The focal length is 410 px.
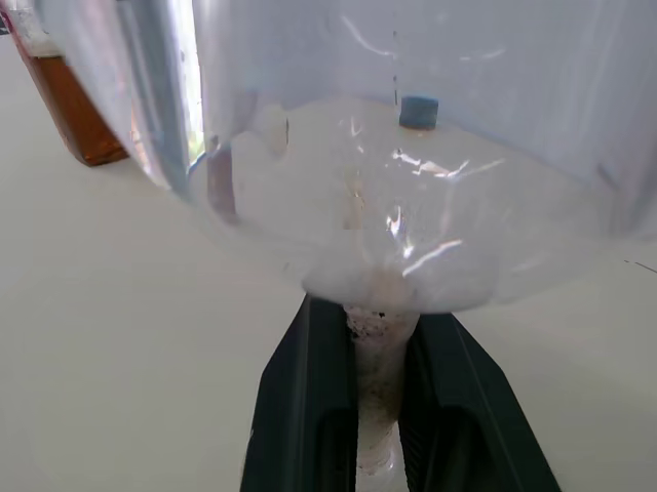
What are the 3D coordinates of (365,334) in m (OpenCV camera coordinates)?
(0.008, 0.014, 0.066)

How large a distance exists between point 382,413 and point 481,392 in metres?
0.020

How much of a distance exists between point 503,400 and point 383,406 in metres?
0.020

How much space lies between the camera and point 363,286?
0.067 m

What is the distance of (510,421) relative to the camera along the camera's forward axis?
0.196 feet

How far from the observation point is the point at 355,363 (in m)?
0.065

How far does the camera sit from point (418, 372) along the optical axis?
6.4cm

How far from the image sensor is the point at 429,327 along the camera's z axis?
0.068 metres

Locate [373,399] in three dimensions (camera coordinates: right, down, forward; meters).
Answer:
(0.010, 0.027, 0.071)

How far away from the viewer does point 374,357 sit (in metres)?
0.067

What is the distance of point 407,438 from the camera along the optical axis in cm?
7.1

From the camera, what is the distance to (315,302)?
72 millimetres

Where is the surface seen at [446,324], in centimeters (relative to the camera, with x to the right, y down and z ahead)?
(2.2, 1.3, 6.9)

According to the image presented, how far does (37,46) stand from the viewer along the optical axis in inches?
8.44
